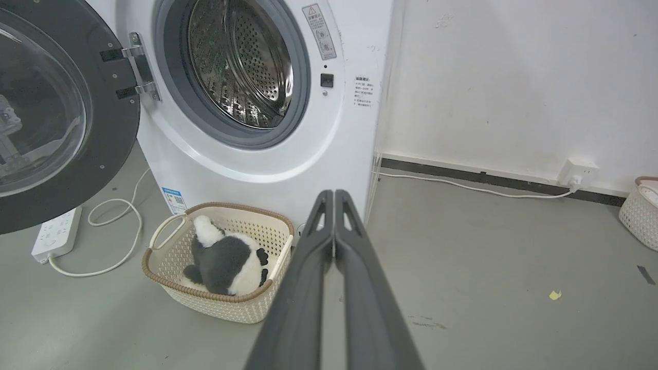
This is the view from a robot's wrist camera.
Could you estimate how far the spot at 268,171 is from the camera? Its depth is about 59 cm.
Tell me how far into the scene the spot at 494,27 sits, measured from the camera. 72 cm from the camera.
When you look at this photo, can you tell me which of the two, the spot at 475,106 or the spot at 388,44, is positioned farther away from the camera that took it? The spot at 475,106 is farther.
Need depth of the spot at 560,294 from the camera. About 62 cm.
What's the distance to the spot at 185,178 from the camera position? The depth is 68 cm.
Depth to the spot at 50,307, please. Looks like 58 cm.
